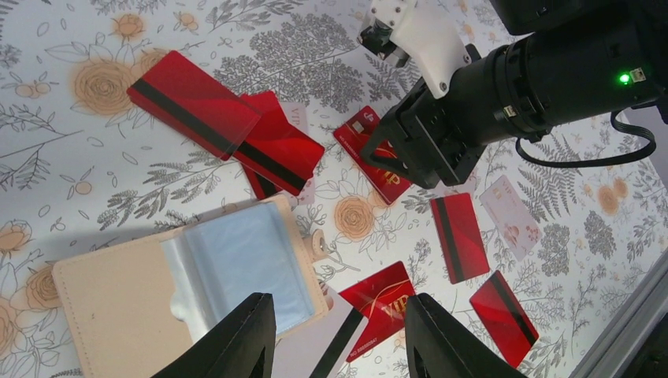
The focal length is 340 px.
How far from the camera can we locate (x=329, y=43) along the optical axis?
0.340 m

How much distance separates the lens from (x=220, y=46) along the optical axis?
0.966ft

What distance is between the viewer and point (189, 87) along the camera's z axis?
273mm

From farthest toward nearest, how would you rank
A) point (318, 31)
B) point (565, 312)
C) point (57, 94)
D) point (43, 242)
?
1. point (565, 312)
2. point (318, 31)
3. point (57, 94)
4. point (43, 242)

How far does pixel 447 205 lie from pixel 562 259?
17.7 centimetres

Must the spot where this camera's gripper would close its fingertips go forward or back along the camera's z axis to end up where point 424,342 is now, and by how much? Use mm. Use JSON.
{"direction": "back", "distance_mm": 17}

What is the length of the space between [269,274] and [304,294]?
0.108 feet

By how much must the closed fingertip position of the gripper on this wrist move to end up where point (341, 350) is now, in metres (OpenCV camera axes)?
(0.003, 0.097, 0.180)

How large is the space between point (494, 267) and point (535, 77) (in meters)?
0.232

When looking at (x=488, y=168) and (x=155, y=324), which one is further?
(x=488, y=168)

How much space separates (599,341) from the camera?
39.3cm

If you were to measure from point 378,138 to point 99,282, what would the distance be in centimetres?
21.2

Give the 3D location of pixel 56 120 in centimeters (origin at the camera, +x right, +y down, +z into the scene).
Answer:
(-19.4, -4.7, 23.5)

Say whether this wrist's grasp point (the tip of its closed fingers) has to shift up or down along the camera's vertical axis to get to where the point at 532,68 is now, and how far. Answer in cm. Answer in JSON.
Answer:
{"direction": "up", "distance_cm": 9.9}

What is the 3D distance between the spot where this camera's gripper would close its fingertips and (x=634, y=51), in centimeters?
17.2

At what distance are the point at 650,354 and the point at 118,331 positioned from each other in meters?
0.556

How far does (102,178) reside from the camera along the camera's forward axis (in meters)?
0.238

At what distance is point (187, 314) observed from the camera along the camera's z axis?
9.19 inches

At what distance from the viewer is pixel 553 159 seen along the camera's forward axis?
1.423 ft

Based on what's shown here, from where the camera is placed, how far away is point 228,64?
29.3cm

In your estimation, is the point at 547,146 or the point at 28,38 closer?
the point at 28,38

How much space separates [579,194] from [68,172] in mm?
542

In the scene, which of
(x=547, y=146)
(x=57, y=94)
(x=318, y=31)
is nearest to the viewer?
(x=57, y=94)

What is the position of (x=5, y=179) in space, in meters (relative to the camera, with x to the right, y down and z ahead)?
(-0.212, -0.006, 0.217)

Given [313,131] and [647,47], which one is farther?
[313,131]

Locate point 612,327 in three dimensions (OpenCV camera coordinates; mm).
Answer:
(333, 168, 406)

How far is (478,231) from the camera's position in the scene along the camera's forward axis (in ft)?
1.173
